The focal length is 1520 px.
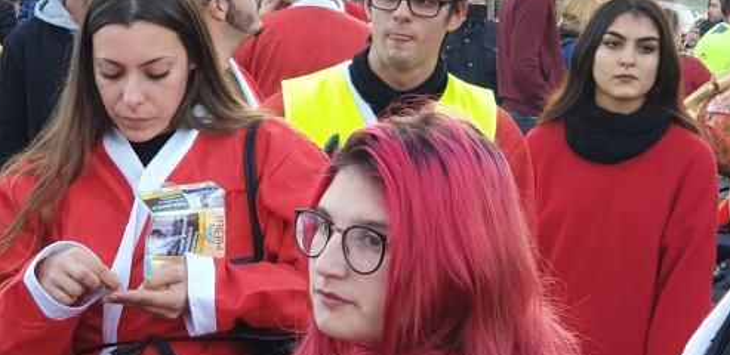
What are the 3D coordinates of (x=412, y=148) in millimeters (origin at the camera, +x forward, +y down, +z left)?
(2198, -41, -67)

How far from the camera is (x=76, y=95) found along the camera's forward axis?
10.8 feet

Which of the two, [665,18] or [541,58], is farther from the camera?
[541,58]

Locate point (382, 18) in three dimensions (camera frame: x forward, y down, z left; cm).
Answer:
(423, -44, -5)

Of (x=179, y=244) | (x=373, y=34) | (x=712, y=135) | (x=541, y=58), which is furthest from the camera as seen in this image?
(x=541, y=58)

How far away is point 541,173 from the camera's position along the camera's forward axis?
4643 millimetres

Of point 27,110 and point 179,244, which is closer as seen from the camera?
point 179,244

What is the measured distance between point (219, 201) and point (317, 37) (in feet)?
12.2

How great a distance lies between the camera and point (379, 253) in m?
2.19

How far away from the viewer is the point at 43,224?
3.25 metres

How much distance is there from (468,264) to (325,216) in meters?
0.25

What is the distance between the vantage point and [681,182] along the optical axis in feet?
14.7

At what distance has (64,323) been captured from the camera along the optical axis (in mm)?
3025

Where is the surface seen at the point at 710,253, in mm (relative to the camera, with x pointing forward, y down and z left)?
(4474, 217, -982)

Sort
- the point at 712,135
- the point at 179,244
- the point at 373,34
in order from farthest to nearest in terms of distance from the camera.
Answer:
the point at 712,135
the point at 373,34
the point at 179,244

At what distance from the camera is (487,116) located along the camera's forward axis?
13.6 feet

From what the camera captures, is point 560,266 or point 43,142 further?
point 560,266

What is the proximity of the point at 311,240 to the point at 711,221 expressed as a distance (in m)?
2.42

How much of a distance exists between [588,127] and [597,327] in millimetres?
598

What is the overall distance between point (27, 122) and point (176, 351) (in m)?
2.93

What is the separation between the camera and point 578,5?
10.5 metres

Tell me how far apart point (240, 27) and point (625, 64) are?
4.49 feet

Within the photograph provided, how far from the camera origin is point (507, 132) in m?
4.11
